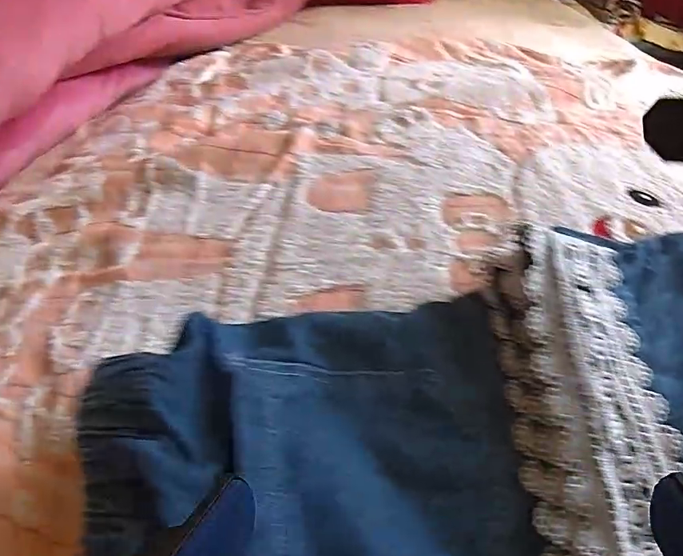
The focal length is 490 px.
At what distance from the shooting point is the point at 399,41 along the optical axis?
0.60 meters

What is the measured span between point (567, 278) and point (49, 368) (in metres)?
0.28

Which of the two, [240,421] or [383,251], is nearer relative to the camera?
[240,421]

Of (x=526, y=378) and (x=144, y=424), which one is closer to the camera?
(x=144, y=424)

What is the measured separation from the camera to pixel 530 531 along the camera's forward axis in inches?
6.54

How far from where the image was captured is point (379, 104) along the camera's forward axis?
439mm

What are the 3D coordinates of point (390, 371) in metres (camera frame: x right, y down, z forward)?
(0.021, 0.041, 0.213)

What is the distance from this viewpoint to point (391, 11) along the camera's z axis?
3.064ft

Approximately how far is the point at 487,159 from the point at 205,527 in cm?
35.4

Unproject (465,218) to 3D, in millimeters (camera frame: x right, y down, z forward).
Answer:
(81, -41, 318)

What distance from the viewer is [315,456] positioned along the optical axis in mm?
181

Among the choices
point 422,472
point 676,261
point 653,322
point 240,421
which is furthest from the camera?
point 676,261

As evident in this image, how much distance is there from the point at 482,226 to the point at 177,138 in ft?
0.92

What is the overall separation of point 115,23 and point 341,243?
0.40m

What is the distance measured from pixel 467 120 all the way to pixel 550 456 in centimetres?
34.4

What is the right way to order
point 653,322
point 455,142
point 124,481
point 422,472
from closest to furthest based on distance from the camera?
point 124,481 → point 422,472 → point 653,322 → point 455,142

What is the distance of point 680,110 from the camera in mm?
101

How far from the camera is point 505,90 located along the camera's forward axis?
1.643ft

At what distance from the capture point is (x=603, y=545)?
0.487ft

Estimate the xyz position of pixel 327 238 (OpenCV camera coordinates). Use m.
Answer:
(-0.009, -0.025, 0.307)

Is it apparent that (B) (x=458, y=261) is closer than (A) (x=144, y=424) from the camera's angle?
No

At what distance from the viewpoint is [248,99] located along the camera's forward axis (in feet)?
1.58

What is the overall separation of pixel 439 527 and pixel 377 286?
0.449 ft
